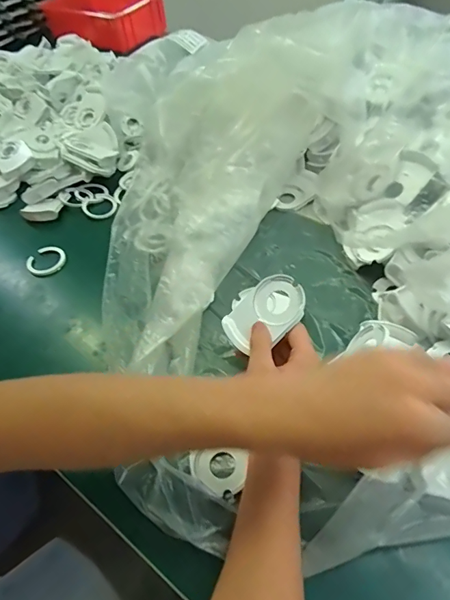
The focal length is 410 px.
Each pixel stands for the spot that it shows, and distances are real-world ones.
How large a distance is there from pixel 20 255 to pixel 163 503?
0.409m

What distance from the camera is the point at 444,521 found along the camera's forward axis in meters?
0.337

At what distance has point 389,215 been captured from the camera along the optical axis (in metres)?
0.511

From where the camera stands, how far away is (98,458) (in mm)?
301

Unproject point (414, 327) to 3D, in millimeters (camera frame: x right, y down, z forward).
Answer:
(199, 29, 433)

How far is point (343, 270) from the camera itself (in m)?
0.526

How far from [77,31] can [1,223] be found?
70.8 centimetres

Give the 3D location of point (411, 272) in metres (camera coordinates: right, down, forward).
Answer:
(0.181, -0.027, 0.401)

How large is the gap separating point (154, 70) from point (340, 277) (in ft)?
1.579

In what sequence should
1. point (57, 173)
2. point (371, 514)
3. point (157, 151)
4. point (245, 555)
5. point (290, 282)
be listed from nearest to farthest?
1. point (245, 555)
2. point (371, 514)
3. point (290, 282)
4. point (157, 151)
5. point (57, 173)

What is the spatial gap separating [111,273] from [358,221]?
31.8cm

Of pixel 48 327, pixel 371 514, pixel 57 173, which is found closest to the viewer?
pixel 371 514

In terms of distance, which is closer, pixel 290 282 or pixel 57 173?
pixel 290 282

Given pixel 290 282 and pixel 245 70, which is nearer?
pixel 290 282

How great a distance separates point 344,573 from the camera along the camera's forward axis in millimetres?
328

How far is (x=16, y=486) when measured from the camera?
3.002 ft

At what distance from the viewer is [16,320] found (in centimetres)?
50.5

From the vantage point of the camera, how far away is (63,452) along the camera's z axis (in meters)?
0.298

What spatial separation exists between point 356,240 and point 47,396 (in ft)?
1.281

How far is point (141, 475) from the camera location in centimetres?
37.5

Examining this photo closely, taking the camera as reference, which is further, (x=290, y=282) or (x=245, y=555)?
(x=290, y=282)

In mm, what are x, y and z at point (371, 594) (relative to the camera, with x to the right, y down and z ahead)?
(114, 228, 319)

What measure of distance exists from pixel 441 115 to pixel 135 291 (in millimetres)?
466
